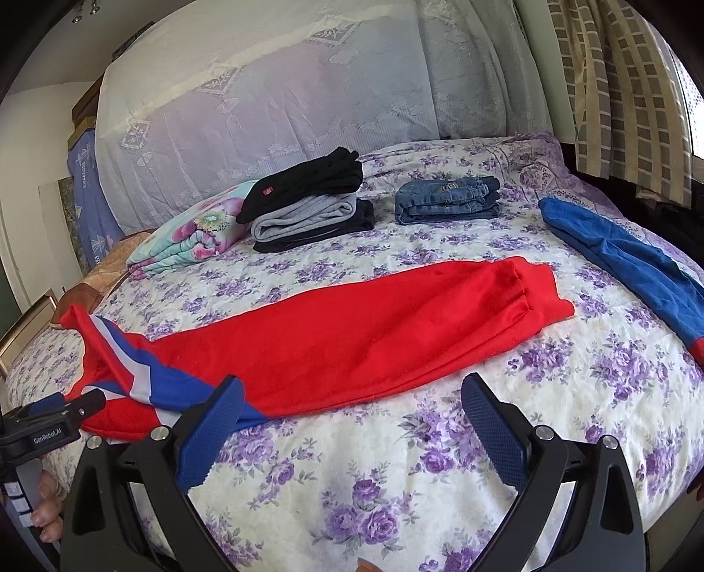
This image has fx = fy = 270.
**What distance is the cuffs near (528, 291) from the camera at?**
roughly 225 millimetres

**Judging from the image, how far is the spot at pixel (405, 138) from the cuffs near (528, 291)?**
roughly 739 millimetres

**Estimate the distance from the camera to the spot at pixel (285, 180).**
roughly 536 millimetres

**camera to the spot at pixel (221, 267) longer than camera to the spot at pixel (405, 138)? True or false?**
false

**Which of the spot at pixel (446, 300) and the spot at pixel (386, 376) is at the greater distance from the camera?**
the spot at pixel (446, 300)

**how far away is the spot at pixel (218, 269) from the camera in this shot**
roughly 525 millimetres

